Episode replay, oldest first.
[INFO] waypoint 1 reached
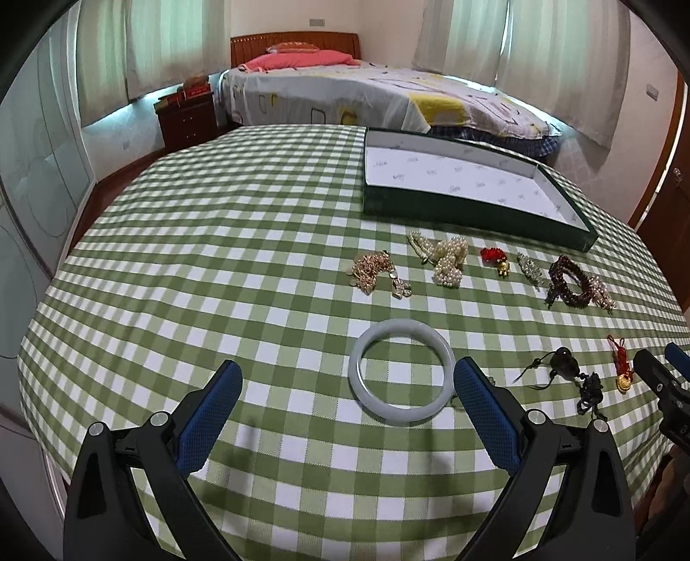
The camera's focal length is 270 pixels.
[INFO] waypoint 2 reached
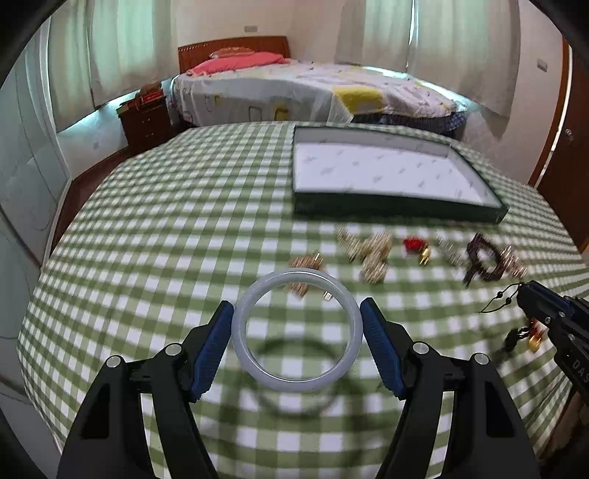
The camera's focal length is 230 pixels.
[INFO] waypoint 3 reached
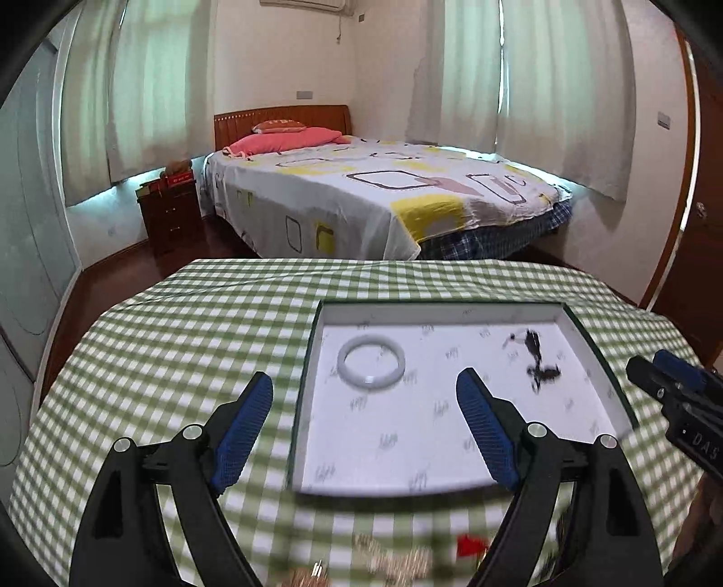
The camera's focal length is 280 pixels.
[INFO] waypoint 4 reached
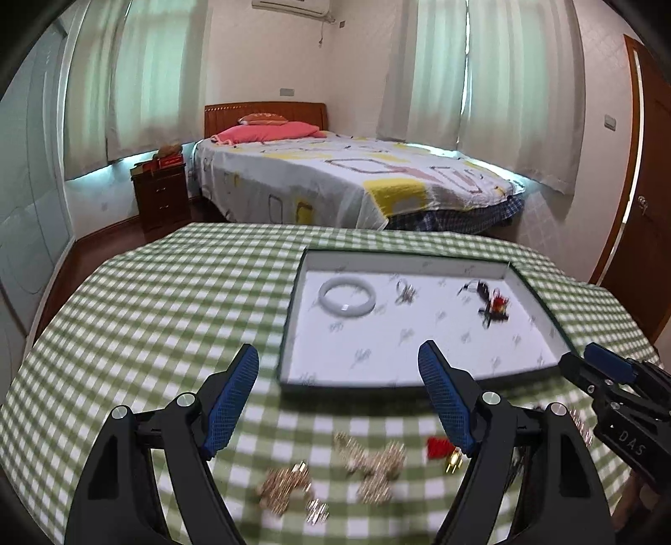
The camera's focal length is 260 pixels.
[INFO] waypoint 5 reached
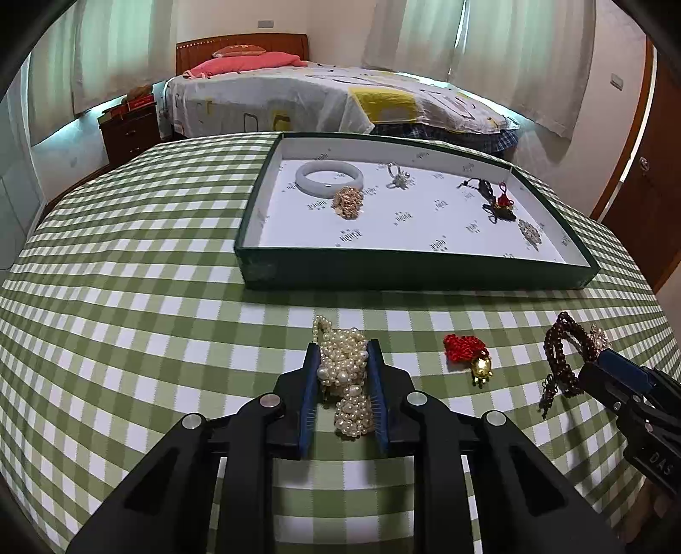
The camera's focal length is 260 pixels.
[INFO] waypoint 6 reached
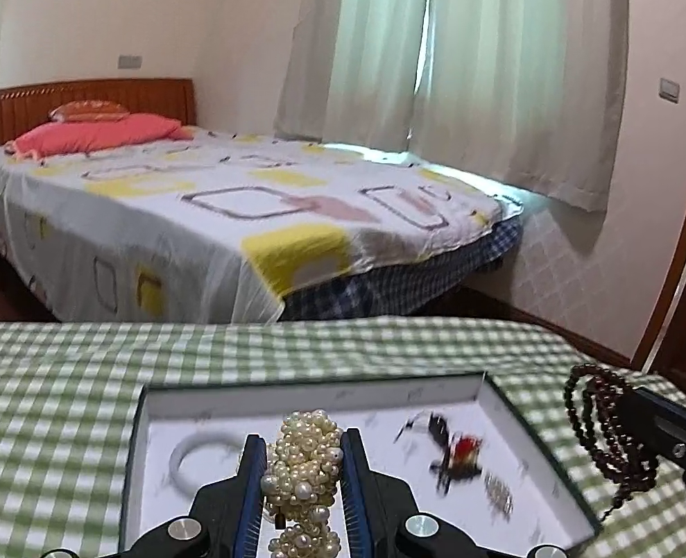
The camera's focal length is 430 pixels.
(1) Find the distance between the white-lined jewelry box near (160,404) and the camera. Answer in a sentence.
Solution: From the lens, the white-lined jewelry box near (160,404) is about 32.4 cm away.
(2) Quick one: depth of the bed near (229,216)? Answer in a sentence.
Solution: Seen from the camera, the bed near (229,216) lies at a depth of 69.4 cm.
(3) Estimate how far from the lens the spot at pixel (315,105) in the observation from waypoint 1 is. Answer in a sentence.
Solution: The range from the camera to the spot at pixel (315,105) in the observation from waypoint 1 is 77.5 cm.
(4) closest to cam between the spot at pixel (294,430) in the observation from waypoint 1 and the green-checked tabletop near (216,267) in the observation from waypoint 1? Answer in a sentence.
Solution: Between the spot at pixel (294,430) in the observation from waypoint 1 and the green-checked tabletop near (216,267) in the observation from waypoint 1, the one more in the foreground is the spot at pixel (294,430) in the observation from waypoint 1.
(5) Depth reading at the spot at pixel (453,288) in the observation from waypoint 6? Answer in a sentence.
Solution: The distance between the lens and the spot at pixel (453,288) in the observation from waypoint 6 is 133.2 cm.
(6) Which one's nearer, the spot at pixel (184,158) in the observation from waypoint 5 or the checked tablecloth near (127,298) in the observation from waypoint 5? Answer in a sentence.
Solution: Of the spot at pixel (184,158) in the observation from waypoint 5 and the checked tablecloth near (127,298) in the observation from waypoint 5, the camera is closer to the checked tablecloth near (127,298) in the observation from waypoint 5.
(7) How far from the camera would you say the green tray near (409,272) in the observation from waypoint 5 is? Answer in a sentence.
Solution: The distance from the camera to the green tray near (409,272) in the observation from waypoint 5 comes out to 15.4 cm.
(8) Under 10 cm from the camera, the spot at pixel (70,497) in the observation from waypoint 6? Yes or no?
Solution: No.
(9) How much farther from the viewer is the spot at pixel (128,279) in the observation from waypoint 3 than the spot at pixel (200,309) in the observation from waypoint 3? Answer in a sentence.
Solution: The offset in depth of the spot at pixel (128,279) in the observation from waypoint 3 relative to the spot at pixel (200,309) in the observation from waypoint 3 is 101.1 cm.
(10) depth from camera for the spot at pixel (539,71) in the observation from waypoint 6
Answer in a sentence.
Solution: The camera is separated from the spot at pixel (539,71) in the observation from waypoint 6 by 143.2 cm.
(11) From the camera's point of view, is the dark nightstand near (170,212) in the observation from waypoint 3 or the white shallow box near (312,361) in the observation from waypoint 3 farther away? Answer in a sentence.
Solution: Given the white shallow box near (312,361) in the observation from waypoint 3 and the dark nightstand near (170,212) in the observation from waypoint 3, the farther one from the lens is the dark nightstand.
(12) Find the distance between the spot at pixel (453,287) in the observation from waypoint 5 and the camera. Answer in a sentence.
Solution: The spot at pixel (453,287) in the observation from waypoint 5 appears at a camera distance of 17.2 cm.
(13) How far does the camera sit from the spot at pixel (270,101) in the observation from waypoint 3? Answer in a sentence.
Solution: Seen from the camera, the spot at pixel (270,101) in the observation from waypoint 3 lies at a depth of 189.0 cm.
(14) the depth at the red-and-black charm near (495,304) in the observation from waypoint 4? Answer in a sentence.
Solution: Relative to the camera, the red-and-black charm near (495,304) in the observation from waypoint 4 sits at a depth of 30.1 cm.
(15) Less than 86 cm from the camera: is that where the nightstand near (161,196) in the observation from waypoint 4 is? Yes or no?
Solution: No.
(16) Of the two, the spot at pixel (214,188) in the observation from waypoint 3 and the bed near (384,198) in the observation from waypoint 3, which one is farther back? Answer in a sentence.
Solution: Of the spot at pixel (214,188) in the observation from waypoint 3 and the bed near (384,198) in the observation from waypoint 3, the one with the larger depth is the spot at pixel (214,188) in the observation from waypoint 3.
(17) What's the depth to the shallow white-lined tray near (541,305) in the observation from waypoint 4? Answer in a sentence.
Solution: Relative to the camera, the shallow white-lined tray near (541,305) in the observation from waypoint 4 sits at a depth of 27.5 cm.
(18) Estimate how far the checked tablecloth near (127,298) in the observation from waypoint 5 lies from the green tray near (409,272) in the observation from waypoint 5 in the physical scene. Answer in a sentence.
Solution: The green tray near (409,272) in the observation from waypoint 5 and the checked tablecloth near (127,298) in the observation from waypoint 5 sit about 19.4 cm from each other.
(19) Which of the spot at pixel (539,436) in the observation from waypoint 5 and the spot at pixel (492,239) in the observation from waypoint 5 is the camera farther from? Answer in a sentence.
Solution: Between the spot at pixel (539,436) in the observation from waypoint 5 and the spot at pixel (492,239) in the observation from waypoint 5, the object deeper in the scene is the spot at pixel (492,239) in the observation from waypoint 5.
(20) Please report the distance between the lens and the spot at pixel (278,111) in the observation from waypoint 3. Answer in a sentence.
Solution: The distance between the lens and the spot at pixel (278,111) in the observation from waypoint 3 is 194.7 cm.
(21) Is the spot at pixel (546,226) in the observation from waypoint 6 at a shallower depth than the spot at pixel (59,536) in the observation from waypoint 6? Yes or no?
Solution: No.
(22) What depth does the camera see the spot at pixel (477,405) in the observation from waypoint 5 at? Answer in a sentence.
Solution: By my estimate, the spot at pixel (477,405) in the observation from waypoint 5 is 12.0 cm from the camera.
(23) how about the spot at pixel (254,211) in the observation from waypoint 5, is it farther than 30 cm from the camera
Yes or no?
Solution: No.
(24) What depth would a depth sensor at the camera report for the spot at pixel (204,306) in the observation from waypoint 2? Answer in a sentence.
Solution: Along the camera's viewing axis, the spot at pixel (204,306) in the observation from waypoint 2 is 17.8 cm out.
